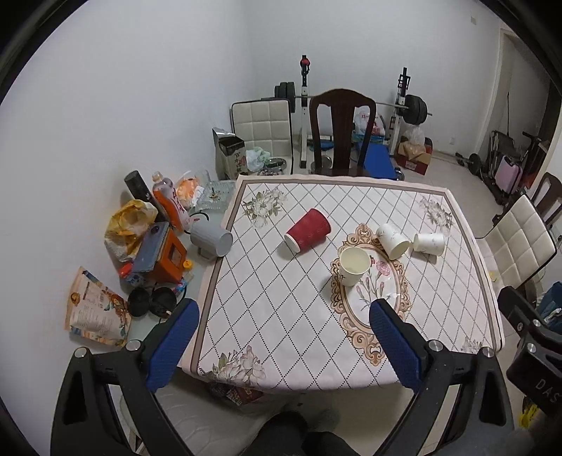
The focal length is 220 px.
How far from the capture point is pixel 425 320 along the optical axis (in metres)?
0.434

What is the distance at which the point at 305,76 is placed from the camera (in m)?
1.594

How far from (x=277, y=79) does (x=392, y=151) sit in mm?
1471

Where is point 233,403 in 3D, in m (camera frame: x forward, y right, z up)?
(0.569, -0.168, -0.577)

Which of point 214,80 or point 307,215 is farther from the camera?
point 214,80

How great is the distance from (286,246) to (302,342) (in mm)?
274

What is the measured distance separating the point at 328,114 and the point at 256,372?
248.9 centimetres

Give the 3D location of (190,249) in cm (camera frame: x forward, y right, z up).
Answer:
(63.5, -28.9, -3.9)

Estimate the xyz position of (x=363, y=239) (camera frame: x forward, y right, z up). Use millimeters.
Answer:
(606, 240, -5)

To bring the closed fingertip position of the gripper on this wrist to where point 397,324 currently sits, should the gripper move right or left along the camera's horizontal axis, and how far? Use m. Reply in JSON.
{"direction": "right", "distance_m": 0.053}

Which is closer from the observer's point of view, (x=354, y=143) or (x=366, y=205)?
(x=366, y=205)

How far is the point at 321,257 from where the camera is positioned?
22.95 inches

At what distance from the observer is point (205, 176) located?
0.788 meters

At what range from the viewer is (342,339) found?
1.442 ft

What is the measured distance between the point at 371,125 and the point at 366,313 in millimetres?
1183

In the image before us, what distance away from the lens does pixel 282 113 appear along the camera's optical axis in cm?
126.7

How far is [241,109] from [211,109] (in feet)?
1.013

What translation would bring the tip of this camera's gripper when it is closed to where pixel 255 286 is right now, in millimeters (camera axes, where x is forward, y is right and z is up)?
(412, -67, -92)

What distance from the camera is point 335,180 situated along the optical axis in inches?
30.81

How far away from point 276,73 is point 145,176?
1.913m

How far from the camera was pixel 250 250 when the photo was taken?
61.3cm

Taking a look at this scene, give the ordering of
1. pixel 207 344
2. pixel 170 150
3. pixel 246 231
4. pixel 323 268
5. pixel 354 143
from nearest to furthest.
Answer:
pixel 207 344
pixel 323 268
pixel 246 231
pixel 170 150
pixel 354 143

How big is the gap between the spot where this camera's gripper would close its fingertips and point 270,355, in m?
0.378

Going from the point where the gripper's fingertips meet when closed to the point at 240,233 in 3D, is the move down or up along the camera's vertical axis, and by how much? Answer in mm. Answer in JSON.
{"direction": "up", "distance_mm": 49}

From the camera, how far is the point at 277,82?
1830 millimetres

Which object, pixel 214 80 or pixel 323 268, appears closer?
pixel 323 268

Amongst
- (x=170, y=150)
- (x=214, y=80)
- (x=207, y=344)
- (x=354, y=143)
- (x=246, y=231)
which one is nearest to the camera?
(x=207, y=344)
